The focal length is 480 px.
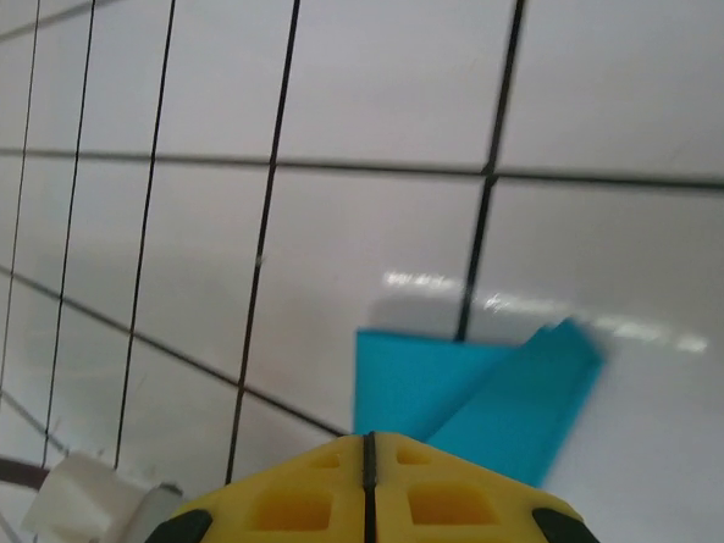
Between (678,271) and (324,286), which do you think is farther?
(324,286)

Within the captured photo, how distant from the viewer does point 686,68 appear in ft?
0.39

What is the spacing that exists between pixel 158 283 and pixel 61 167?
6.14 inches

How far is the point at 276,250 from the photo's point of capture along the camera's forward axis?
0.672 ft

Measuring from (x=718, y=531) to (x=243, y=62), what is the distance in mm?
238

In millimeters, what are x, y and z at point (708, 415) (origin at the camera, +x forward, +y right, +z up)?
(113, 83, -34)

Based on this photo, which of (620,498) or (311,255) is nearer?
(620,498)

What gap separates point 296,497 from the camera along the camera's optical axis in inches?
2.72

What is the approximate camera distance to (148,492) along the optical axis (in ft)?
0.45

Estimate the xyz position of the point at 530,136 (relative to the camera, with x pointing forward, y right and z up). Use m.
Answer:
(0.143, 0.050, 0.040)

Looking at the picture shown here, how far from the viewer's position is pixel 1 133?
0.42 meters

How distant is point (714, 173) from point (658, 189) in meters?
0.01

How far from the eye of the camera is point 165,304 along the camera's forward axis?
0.26m

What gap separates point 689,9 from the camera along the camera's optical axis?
12.0cm

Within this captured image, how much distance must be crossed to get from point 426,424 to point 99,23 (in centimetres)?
32.8

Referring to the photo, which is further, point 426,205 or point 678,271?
point 426,205

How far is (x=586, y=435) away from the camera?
129 mm

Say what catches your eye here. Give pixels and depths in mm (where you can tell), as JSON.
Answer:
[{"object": "white cable connector", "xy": [73, 511]}, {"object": "paper", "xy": [482, 394], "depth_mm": 145}]
